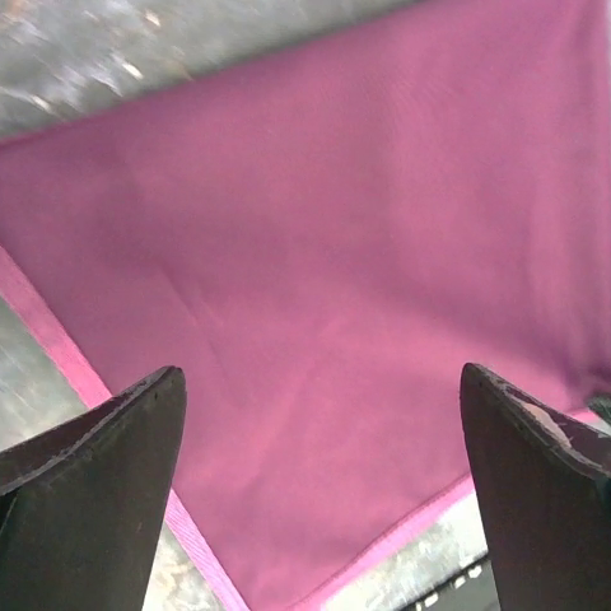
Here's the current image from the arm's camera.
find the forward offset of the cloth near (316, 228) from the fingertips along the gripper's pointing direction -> 2.9 inches
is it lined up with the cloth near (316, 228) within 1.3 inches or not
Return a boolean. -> true
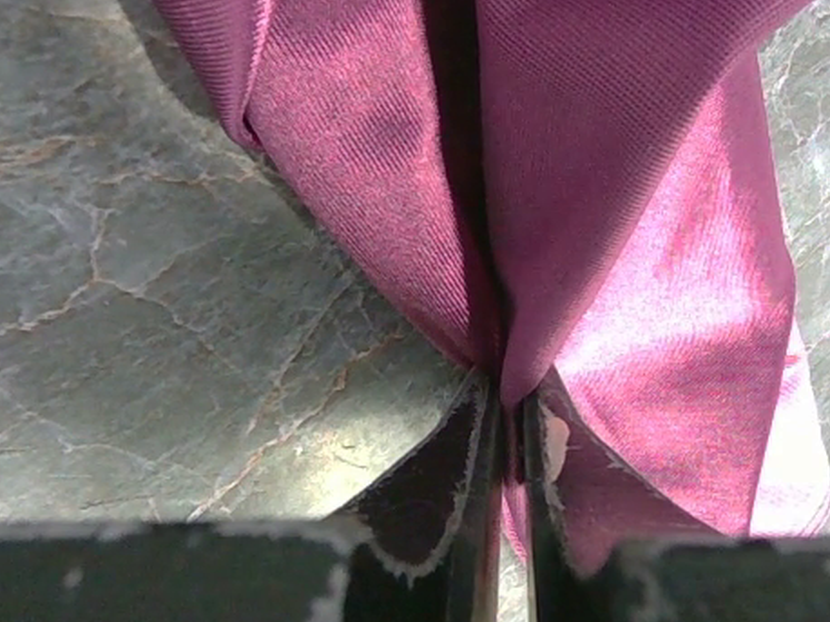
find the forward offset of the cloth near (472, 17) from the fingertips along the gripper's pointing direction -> 0.7 inches
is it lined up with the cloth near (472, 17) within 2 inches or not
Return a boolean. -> false
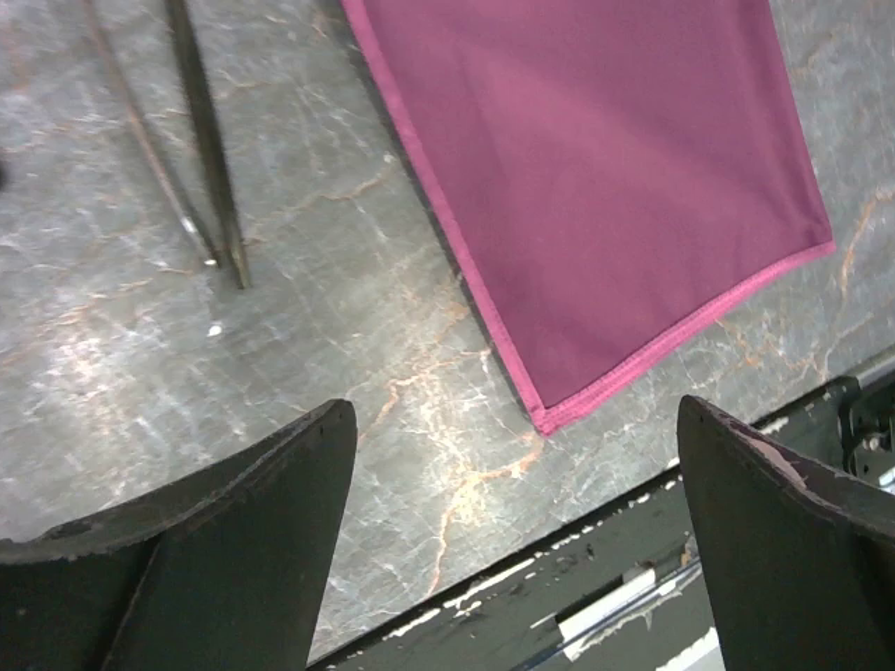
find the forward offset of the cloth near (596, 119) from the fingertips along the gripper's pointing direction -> 8.4 inches
